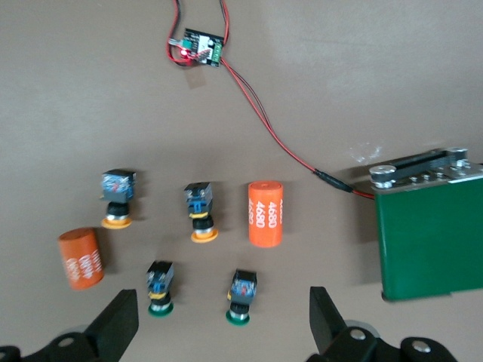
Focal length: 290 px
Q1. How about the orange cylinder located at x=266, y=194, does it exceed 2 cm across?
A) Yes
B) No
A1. A) Yes

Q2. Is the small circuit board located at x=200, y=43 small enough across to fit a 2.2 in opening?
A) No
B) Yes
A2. B) Yes

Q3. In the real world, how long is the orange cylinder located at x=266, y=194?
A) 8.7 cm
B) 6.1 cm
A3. A) 8.7 cm

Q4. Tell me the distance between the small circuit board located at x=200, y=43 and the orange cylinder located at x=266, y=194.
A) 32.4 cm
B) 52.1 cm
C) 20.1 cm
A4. C) 20.1 cm

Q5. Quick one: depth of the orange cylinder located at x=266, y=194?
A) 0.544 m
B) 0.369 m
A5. B) 0.369 m

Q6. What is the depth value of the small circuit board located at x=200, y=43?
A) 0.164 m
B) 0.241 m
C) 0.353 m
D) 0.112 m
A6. C) 0.353 m

